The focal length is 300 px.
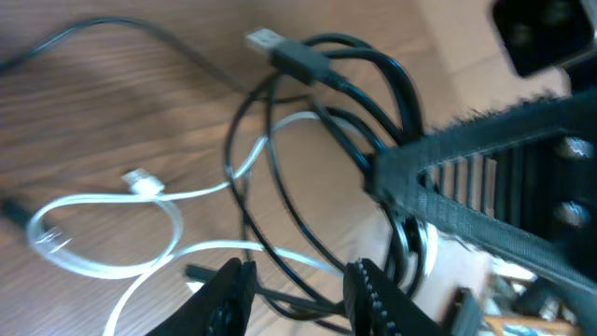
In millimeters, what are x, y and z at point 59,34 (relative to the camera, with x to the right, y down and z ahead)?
(-187, -104, 232)

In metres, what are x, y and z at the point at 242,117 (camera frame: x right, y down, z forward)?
(-0.061, -0.054, 0.320)

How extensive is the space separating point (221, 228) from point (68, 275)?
115mm

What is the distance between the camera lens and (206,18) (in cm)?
32.2

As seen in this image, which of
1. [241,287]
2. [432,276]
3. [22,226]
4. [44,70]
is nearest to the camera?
[241,287]

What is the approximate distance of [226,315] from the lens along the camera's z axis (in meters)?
0.073

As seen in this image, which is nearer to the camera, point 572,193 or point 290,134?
point 572,193

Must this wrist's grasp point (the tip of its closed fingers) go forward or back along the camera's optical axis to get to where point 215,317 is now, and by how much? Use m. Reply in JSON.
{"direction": "back", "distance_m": 0.030}

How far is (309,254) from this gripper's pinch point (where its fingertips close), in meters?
0.251

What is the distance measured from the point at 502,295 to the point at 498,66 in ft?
5.252

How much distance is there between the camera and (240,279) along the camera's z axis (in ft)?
0.283

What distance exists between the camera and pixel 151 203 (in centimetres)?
24.7

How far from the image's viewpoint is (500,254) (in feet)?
0.336

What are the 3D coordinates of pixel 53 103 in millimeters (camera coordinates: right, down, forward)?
(-181, -48, 220)

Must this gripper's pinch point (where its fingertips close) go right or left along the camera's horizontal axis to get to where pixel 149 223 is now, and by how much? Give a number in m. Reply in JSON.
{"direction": "left", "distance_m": 0.121}

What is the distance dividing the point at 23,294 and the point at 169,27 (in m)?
0.244

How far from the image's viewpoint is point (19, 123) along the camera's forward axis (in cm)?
20.5

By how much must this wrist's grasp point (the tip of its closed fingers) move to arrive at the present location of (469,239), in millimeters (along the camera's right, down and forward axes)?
(58, -10, 7)

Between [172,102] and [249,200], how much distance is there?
0.386 feet

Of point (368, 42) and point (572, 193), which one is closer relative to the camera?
point (572, 193)

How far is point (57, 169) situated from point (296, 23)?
326mm

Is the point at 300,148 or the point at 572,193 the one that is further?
the point at 300,148

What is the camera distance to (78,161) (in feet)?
0.728

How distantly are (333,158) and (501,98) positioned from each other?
51.0 centimetres

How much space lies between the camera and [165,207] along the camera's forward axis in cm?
25.3

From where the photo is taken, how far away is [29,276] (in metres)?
0.192

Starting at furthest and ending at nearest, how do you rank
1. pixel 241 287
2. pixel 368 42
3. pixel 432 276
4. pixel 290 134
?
1. pixel 368 42
2. pixel 432 276
3. pixel 290 134
4. pixel 241 287
